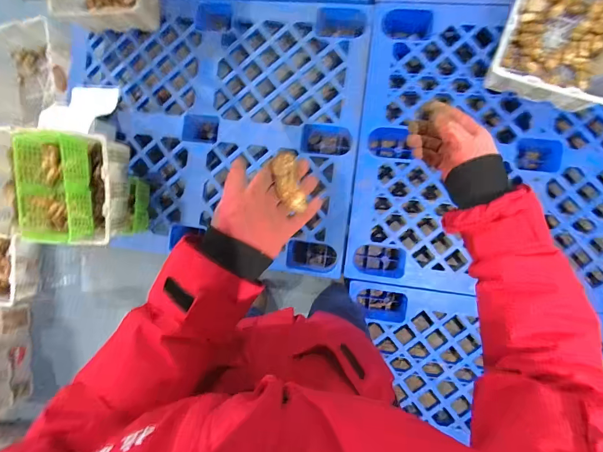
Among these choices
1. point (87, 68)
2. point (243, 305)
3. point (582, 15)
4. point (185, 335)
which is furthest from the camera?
point (87, 68)

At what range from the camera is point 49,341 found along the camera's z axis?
158.0 centimetres

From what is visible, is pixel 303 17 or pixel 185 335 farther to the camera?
pixel 303 17

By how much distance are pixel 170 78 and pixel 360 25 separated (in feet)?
2.436

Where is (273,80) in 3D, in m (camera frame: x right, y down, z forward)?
(-0.103, -0.540, 1.281)

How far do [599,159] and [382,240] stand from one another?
2.448 feet

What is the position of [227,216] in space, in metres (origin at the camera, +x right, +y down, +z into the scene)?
(-0.079, -0.010, 0.367)

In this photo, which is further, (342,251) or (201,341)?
(342,251)

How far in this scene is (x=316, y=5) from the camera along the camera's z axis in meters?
1.229

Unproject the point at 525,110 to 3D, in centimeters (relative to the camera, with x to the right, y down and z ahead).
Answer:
(72.9, -37.7, 112.2)

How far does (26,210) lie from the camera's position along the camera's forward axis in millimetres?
1155

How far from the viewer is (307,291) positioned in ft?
4.481

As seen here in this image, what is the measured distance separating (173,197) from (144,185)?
11.8cm

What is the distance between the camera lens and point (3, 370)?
1380 mm

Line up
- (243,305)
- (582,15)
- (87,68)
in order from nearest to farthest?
(243,305) < (582,15) < (87,68)

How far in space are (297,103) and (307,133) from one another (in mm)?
115

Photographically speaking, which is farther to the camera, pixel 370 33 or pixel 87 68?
pixel 87 68

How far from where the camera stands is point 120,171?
4.287 ft

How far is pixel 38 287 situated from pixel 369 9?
1.747m

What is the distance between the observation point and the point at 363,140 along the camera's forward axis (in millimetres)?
1210

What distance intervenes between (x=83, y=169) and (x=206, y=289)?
1.021m

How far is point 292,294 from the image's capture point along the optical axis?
1.390 meters

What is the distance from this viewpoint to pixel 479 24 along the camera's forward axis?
3.751 feet
